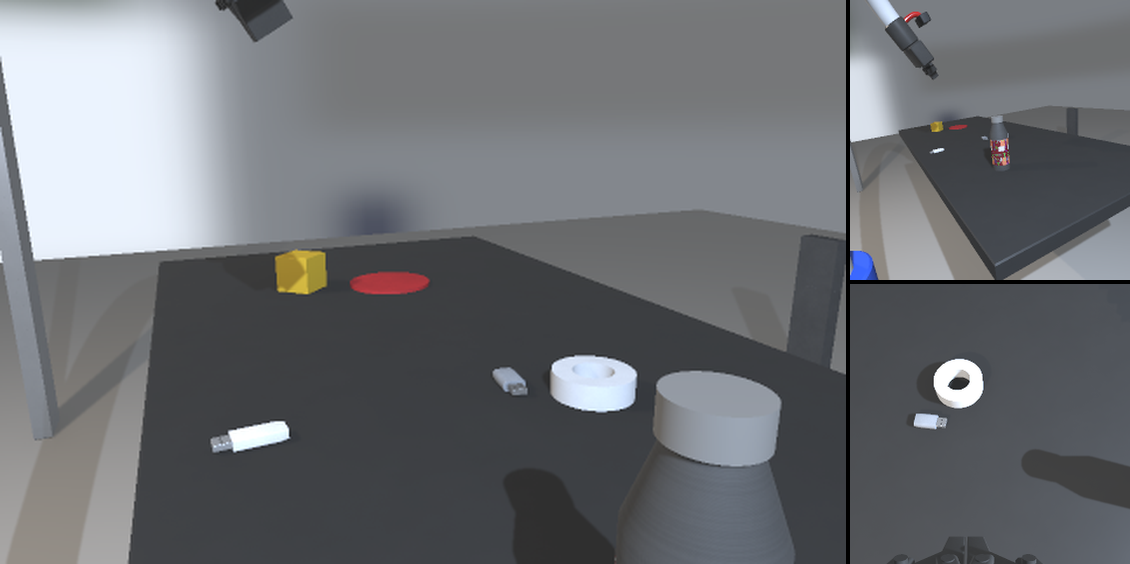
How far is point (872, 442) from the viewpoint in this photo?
17.03 inches

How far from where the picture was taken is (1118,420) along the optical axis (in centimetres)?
43.4

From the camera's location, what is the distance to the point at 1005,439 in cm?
42.8

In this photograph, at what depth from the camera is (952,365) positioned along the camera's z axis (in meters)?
0.454

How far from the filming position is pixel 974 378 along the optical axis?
44.5cm

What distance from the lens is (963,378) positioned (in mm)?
468

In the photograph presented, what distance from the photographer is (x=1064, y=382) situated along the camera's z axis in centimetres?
46.0

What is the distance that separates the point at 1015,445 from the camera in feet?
1.394

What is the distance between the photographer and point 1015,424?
1.433 feet
